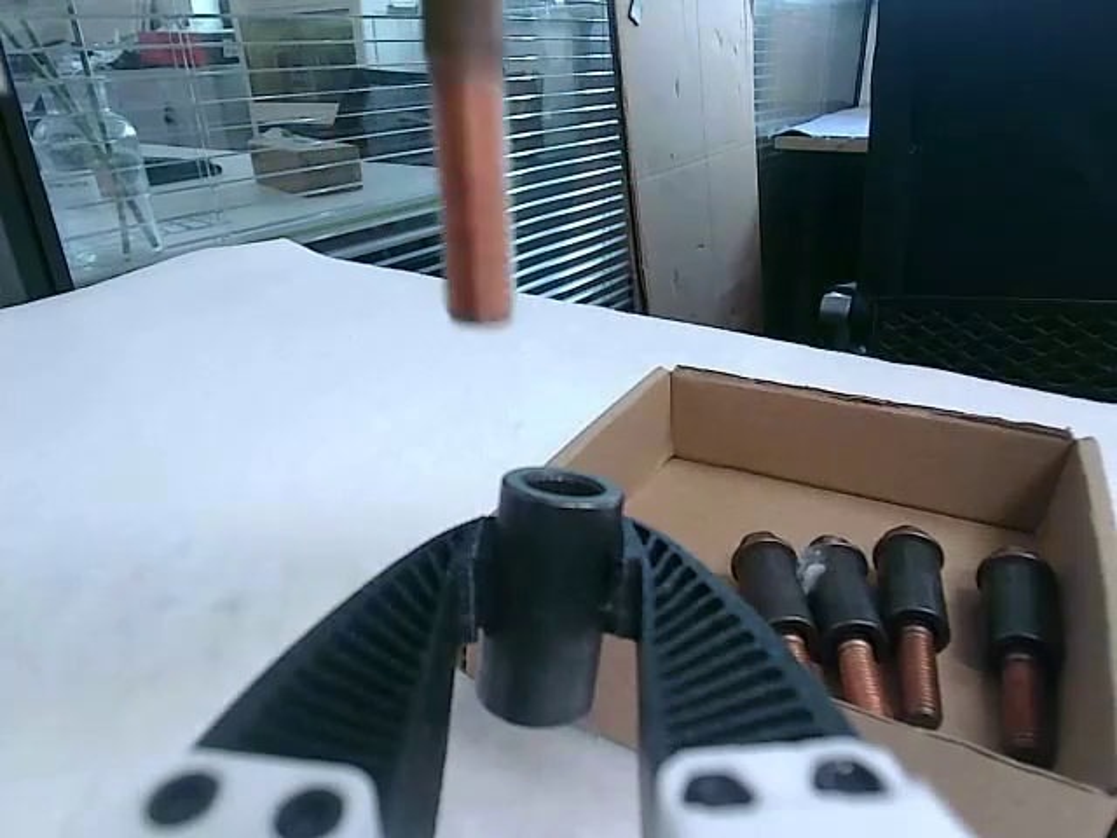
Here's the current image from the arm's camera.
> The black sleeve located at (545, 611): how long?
Roughly 0.040 m
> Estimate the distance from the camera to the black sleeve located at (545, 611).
Roughly 0.118 m
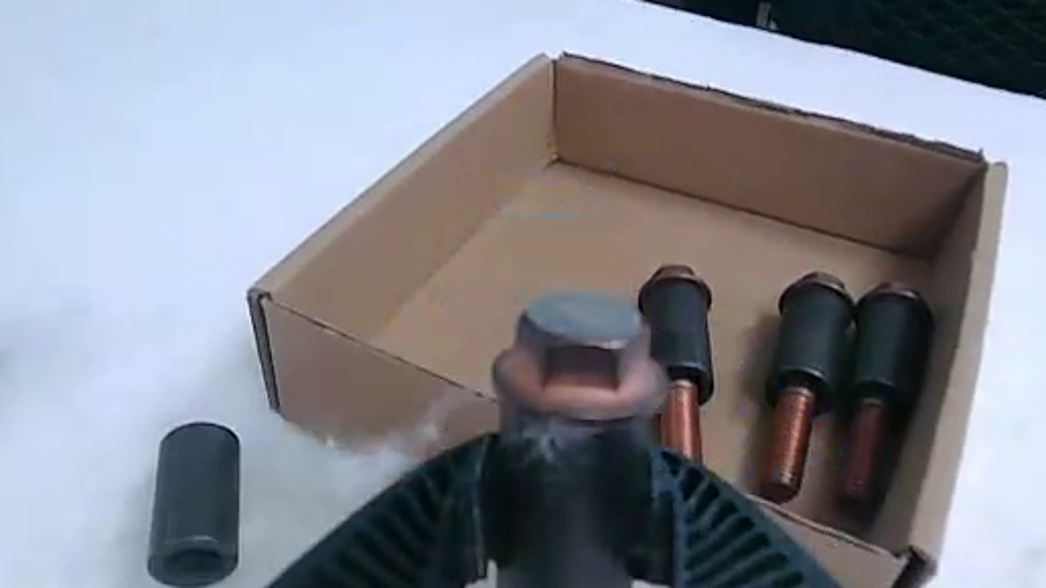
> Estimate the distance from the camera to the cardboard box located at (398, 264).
Roughly 0.256 m
